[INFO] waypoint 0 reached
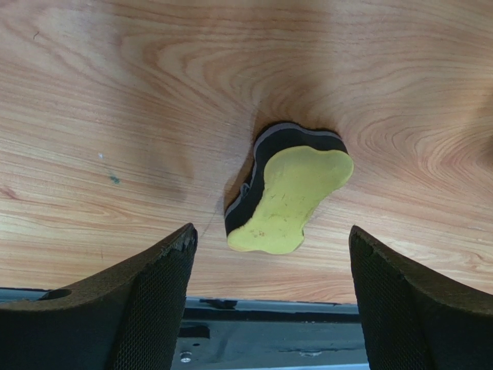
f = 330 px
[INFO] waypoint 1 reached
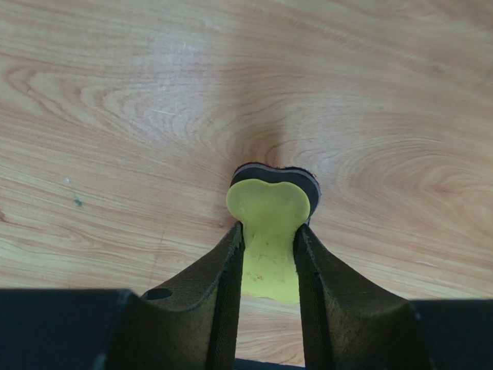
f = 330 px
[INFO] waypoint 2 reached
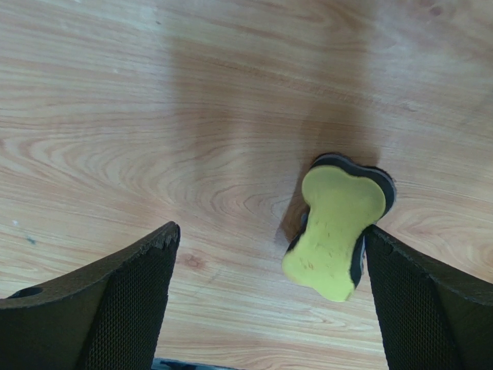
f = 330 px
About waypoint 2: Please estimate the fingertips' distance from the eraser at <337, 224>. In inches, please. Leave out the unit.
1.2
